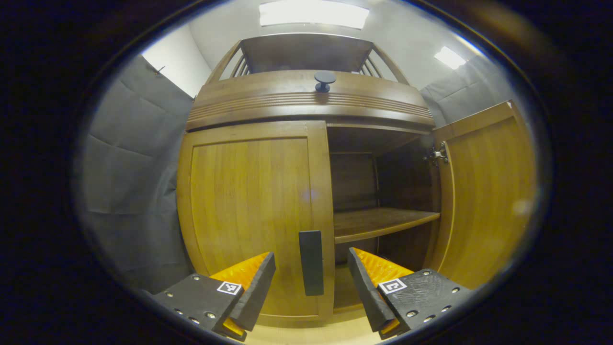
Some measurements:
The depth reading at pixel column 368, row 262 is 3.8 inches.
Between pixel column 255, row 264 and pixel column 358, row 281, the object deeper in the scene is pixel column 255, row 264.
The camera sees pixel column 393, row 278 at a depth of 2.6 inches.
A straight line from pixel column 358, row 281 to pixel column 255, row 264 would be 3.2 inches long.
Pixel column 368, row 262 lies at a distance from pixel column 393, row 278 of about 1.3 inches.
